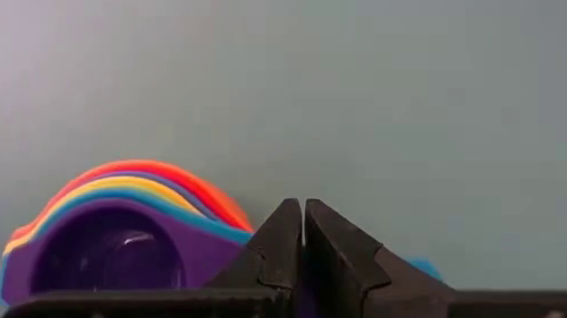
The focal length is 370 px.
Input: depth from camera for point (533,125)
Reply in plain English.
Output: 16.7 centimeters.
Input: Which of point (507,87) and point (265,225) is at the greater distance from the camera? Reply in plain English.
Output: I think point (507,87).
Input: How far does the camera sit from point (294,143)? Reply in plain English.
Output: About 18.0 centimeters from the camera.
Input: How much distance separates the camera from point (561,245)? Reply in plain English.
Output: Estimated at 15.9 centimeters.
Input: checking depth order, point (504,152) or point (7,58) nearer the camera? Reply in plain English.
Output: point (504,152)
